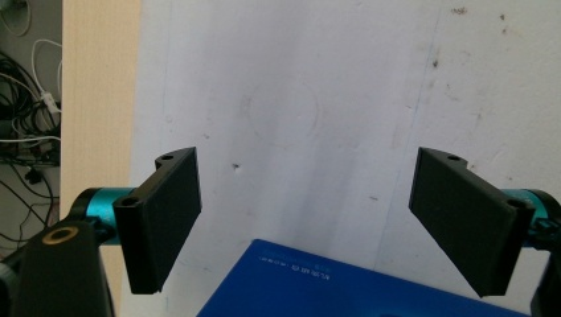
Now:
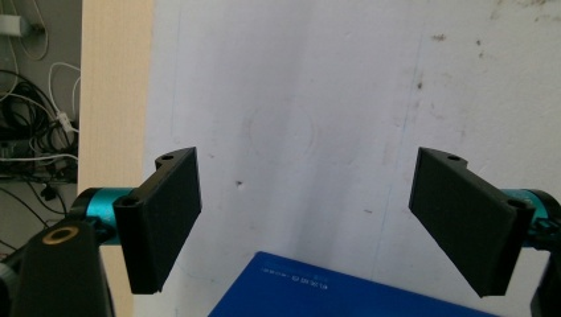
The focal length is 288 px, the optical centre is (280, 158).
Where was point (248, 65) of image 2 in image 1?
[248, 37]
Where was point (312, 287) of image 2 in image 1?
[313, 277]
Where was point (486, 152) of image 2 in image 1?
[502, 137]
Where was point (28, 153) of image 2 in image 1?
[11, 135]
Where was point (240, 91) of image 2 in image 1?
[239, 66]
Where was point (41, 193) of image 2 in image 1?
[26, 176]
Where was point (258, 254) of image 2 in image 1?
[255, 242]
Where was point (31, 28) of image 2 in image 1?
[11, 1]
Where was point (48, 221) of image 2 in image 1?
[33, 205]
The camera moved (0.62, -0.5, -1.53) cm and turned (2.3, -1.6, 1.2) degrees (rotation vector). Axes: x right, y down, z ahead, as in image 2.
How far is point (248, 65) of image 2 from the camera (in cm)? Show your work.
Same point in image 1: (248, 37)
Lens distortion: small
With the camera's turn undone = (248, 37) rotated by (-2.3, 1.6, -1.2) degrees = (254, 51)
Disparity in y = 51 - 65 = -14 px
Pixels from centre = 51 - 158 = -107 px
Depth = (focal length × move down - pixels from centre × move ahead) / disparity = (288 × (-0.5) - (-107) × (-1.53)) / (-14) = (-144 - 163.71) / (-14) = -307.71 / (-14) = 22.0 cm
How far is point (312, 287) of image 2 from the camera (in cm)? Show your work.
Same point in image 1: (313, 277)
Lens distortion: small
With the camera's turn undone = (313, 277) rotated by (-2.3, 1.6, -1.2) degrees = (325, 290)
Disparity in x = 325 - 312 = 13 px
Pixels from centre = 325 - 280 = 45 px
Depth = (focal length × move right - pixels from centre × move ahead) / disparity = (288 × 0.62 - 45 × (-1.53)) / 13 = (178.56 - (-68.85)) / 13 = 247.41 / 13 = 19.0 cm
